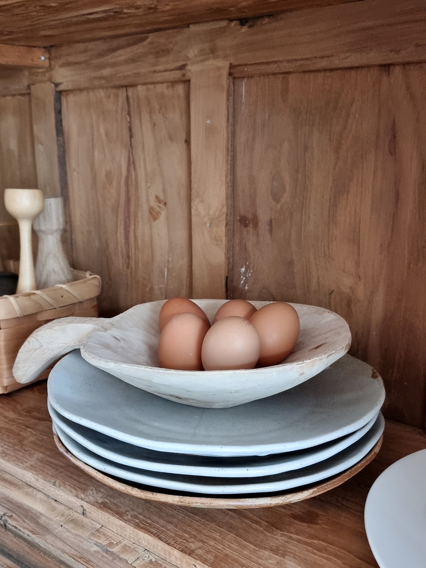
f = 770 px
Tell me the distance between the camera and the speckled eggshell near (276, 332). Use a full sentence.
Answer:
From the lens, the speckled eggshell near (276, 332) is about 0.628 metres away.
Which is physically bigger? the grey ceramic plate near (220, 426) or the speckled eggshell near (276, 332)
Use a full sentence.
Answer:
Regardless of how they appear in the image, the bigger of the grey ceramic plate near (220, 426) and the speckled eggshell near (276, 332) is the grey ceramic plate.
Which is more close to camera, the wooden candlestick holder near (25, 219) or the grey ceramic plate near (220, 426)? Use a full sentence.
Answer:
Of the wooden candlestick holder near (25, 219) and the grey ceramic plate near (220, 426), the shallower in depth is the grey ceramic plate.
